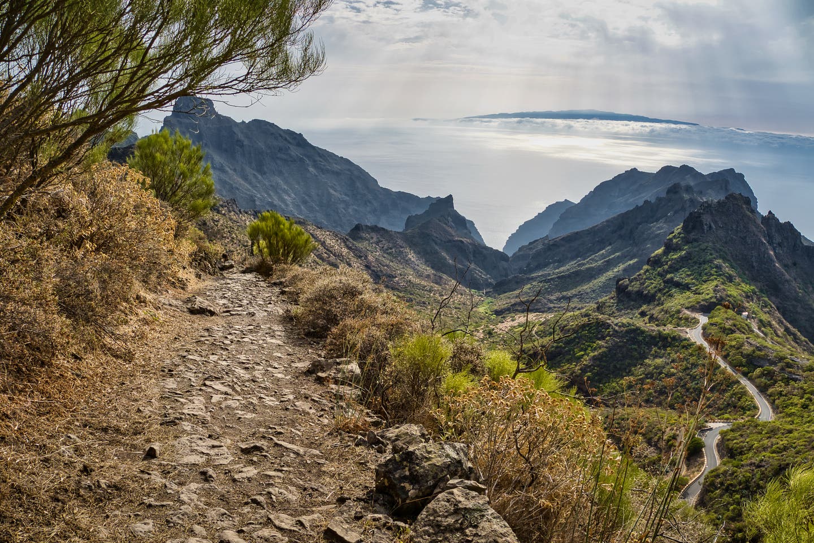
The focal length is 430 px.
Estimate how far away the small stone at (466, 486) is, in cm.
296.7
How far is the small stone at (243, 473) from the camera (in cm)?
359.1
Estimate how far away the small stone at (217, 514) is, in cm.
301.6
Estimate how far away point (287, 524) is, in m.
3.045
